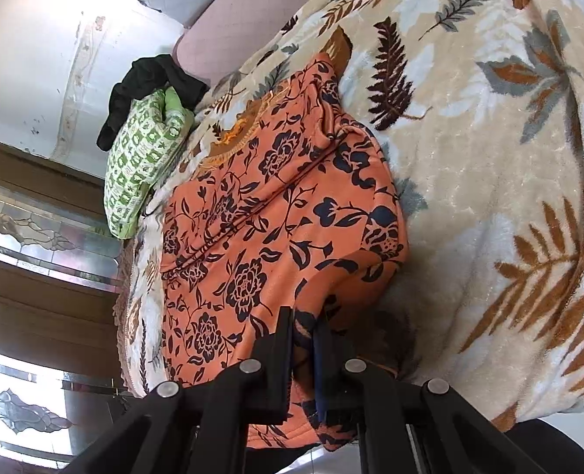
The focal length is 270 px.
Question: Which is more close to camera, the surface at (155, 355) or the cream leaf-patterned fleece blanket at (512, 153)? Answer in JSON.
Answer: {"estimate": "cream leaf-patterned fleece blanket at (512, 153)"}

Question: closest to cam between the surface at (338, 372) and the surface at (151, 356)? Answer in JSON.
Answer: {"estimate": "surface at (338, 372)"}

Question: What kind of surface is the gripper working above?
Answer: It is working above a soft, cream-coloured blanket with a leaf pattern, which seems to be on a bed.

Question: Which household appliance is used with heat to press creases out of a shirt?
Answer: An iron

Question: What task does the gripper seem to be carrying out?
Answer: It seems to be folding or straightening a piece of patterned fabric.

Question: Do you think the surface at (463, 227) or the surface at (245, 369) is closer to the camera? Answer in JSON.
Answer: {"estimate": "surface at (245, 369)"}

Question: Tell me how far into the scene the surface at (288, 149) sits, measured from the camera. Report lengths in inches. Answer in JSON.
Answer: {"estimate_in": 12.8}

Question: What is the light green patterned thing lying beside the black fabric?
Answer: A piece of bunched-up cloth

